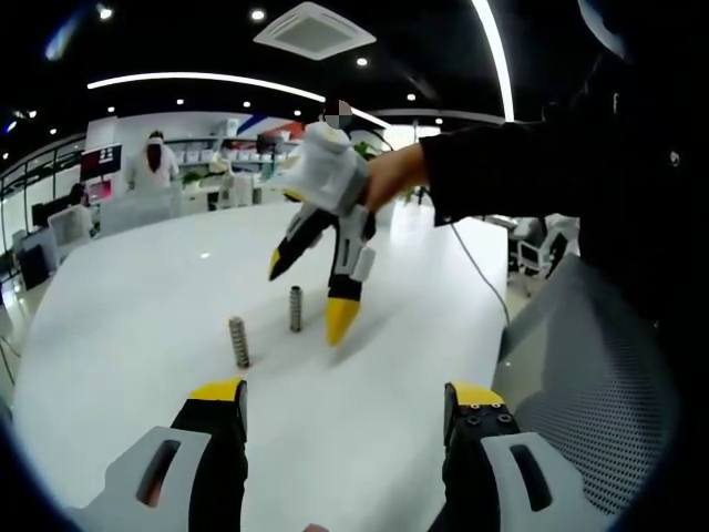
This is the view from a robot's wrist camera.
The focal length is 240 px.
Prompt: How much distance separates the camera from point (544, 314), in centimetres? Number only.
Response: 23.0

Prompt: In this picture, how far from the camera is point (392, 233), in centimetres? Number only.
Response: 81.5

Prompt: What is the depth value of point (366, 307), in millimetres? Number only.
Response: 344

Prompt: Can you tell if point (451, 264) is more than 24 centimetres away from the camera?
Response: Yes

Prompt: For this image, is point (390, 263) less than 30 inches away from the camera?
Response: Yes

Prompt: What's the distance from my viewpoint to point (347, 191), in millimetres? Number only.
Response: 204

